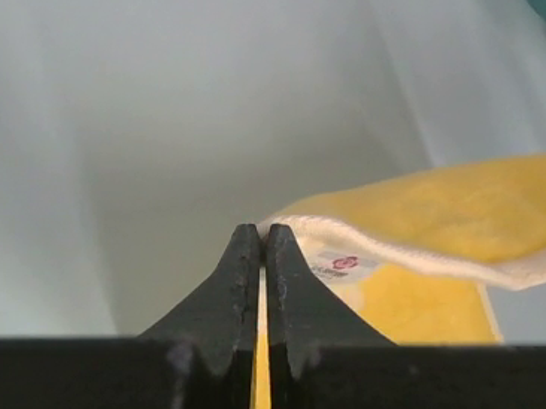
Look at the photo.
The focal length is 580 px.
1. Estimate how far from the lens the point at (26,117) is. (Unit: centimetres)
Somewhere near 31.5 centimetres.
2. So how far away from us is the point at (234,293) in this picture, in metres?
0.100 metres or so.
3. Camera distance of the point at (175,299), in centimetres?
Around 33.5 centimetres.
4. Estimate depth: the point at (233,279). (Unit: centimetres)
It's roughly 10.5 centimetres from the lens.
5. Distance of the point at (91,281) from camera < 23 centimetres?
no
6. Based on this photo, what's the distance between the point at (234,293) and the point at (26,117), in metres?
Roughly 0.259 metres in a straight line.
